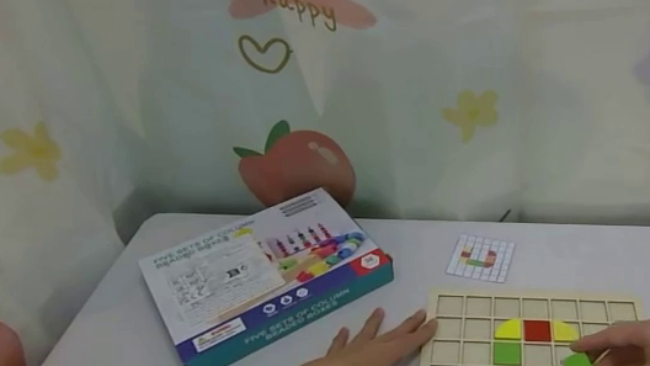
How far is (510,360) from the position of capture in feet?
1.82

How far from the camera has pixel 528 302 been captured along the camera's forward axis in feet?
1.97

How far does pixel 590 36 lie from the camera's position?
548 mm

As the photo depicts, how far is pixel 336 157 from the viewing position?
74.4 centimetres

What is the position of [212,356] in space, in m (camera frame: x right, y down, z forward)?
(-0.100, 0.180, 0.604)

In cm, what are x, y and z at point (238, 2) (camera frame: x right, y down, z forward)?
(-8.4, -20.2, 62.2)

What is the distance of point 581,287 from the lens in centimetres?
59.9

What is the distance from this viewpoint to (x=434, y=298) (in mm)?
628

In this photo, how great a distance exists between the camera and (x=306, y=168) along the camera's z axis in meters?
0.75

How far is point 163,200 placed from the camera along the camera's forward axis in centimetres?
81.0

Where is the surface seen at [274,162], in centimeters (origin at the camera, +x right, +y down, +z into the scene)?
(-5.8, -2.8, 74.7)

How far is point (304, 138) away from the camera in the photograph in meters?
0.73
